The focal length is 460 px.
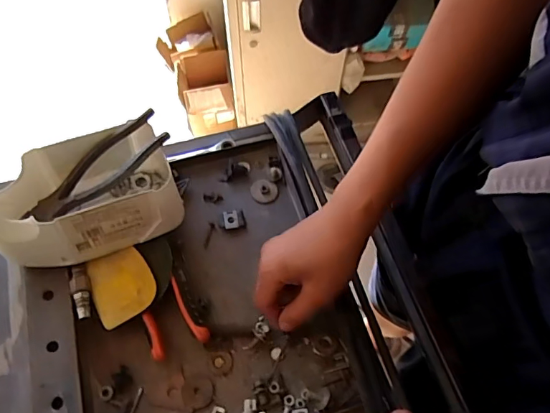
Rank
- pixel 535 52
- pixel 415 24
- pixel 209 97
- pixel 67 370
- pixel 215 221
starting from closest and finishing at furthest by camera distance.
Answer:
1. pixel 535 52
2. pixel 67 370
3. pixel 215 221
4. pixel 415 24
5. pixel 209 97

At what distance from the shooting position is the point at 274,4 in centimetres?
114.8

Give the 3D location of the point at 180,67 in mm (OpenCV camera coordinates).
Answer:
(-320, -468, 1555)

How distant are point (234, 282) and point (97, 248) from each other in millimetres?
141

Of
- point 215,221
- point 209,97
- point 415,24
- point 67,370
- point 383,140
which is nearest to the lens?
point 383,140

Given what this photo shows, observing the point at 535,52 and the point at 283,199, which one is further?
the point at 283,199

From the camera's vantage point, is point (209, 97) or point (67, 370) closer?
point (67, 370)

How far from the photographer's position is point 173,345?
44.8 cm

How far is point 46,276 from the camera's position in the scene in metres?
0.443

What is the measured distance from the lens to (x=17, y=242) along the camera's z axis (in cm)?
39.5

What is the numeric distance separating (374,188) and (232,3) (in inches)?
34.84

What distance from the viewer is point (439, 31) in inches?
13.33

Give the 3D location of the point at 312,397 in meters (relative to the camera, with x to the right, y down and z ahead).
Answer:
(0.034, 0.175, 0.422)

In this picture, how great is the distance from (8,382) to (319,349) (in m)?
0.297

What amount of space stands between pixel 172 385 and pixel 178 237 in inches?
5.94

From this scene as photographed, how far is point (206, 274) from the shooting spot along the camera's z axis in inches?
18.75

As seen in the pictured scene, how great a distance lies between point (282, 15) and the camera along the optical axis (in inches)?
46.54

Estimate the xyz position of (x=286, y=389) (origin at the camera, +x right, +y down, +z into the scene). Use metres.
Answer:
(0.010, 0.171, 0.428)

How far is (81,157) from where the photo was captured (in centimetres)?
44.5

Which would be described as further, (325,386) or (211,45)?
(211,45)

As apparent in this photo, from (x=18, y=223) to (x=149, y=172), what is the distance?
15.0 centimetres

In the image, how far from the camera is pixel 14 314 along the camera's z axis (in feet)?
1.468

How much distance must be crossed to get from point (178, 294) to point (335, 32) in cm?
64.1
